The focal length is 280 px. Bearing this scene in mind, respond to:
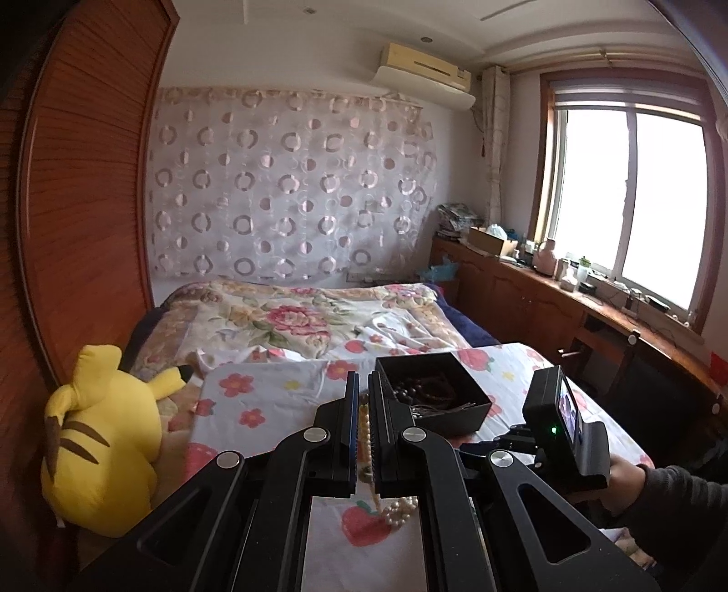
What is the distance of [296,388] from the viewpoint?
401 mm

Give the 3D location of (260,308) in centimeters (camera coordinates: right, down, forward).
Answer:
(-46.2, -0.4, 120.1)

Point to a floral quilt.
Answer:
(296, 314)

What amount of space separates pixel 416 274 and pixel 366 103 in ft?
4.898

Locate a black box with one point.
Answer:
(455, 410)

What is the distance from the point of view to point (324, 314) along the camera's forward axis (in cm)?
126.0

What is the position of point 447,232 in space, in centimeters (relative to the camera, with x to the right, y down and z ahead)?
(72.5, -67.4, 229.5)

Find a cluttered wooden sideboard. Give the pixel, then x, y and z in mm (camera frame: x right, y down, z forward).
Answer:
[568, 291], at (1193, -108, 1311)

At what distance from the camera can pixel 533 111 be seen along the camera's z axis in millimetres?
1530

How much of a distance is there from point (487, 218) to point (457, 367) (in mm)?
2104

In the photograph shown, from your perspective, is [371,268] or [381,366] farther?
[371,268]

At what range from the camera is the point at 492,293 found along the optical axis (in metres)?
1.790

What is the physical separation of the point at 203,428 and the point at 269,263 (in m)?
1.894

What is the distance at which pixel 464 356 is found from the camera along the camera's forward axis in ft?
1.749

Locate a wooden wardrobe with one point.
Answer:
[86, 205]

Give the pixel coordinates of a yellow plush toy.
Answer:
(100, 437)

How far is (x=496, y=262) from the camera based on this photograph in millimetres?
1746

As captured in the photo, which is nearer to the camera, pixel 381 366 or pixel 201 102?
pixel 381 366

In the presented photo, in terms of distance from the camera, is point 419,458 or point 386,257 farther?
point 386,257

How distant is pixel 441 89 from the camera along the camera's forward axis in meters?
1.653

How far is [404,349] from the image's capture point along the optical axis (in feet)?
3.335

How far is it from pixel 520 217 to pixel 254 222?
81.70 inches

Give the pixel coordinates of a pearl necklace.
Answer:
(364, 426)
